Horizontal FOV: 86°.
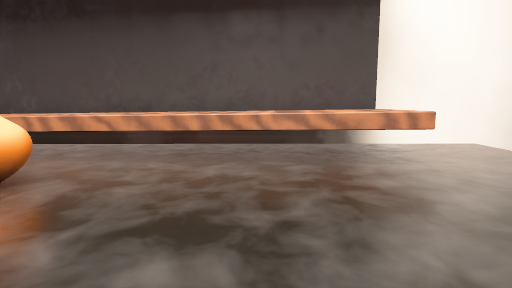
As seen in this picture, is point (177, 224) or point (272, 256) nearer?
point (272, 256)

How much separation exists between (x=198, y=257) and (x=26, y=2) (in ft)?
2.370

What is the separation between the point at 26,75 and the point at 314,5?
63.8 centimetres

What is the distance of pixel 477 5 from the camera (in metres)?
0.592

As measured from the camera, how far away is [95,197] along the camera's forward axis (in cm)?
26.5

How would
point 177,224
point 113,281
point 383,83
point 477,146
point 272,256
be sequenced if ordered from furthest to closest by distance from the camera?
point 383,83 > point 477,146 > point 177,224 > point 272,256 > point 113,281

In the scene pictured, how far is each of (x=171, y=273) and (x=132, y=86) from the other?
20.90 inches

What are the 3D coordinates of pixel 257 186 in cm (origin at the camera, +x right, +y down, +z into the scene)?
(0.2, 4.6, 29.3)

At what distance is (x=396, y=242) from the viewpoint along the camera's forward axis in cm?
17.1

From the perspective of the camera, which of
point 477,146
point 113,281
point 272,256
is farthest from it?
point 477,146

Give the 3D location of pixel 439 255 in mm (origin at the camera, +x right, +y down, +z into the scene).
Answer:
(105, 64, 156)

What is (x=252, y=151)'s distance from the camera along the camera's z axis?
515 millimetres

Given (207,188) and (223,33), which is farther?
(223,33)

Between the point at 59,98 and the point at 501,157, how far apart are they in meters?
0.848

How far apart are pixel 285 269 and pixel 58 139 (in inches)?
31.51

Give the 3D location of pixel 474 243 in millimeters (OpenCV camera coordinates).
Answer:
(135, 62, 169)

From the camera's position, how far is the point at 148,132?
0.702 metres

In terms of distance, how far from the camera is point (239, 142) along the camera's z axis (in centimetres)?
68.4

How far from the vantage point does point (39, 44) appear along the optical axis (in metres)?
0.591

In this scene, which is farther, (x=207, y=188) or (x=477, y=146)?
(x=477, y=146)

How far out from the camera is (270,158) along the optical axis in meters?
0.445

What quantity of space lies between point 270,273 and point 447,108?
26.31 inches

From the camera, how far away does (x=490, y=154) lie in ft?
1.482
